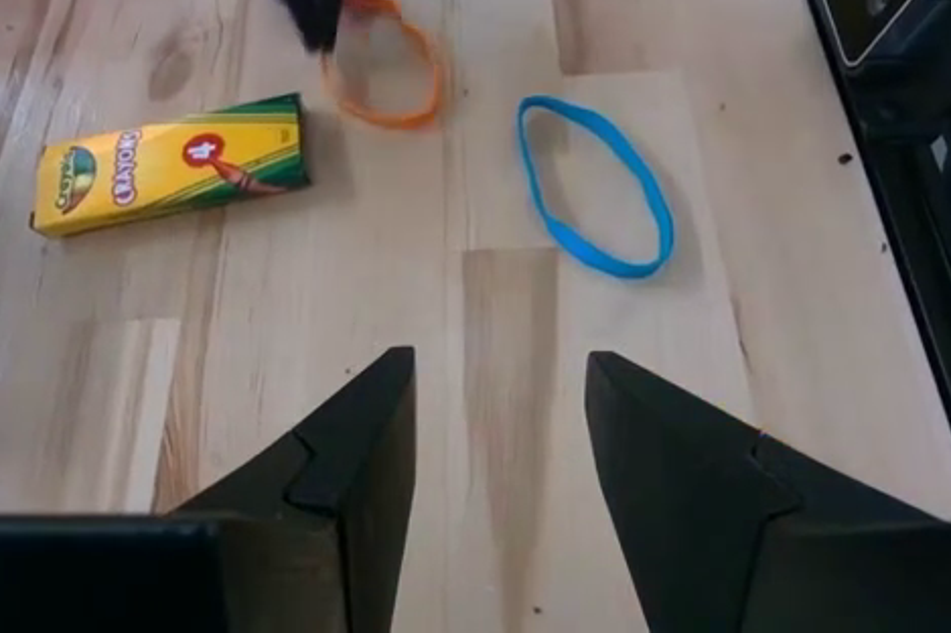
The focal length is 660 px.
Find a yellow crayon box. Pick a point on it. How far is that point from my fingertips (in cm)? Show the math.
Where the fingertips would meet: pixel (499, 388), depth ≈ 11.0 cm
Yellow crayon box: pixel (220, 157), depth ≈ 23.0 cm
Forward = object depth − fingertip depth = 23.0 − 11.0 = 12.0 cm
Right of the fingertips ≈ -8.7 cm
Down from the fingertips ≈ -6.0 cm
Distance = √(forward² + right² + down²) = √(12.0² + (-8.7)² + (-6.0)²) = 16.0 cm
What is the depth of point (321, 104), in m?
0.25
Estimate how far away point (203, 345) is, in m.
0.21
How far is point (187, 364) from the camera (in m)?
0.21
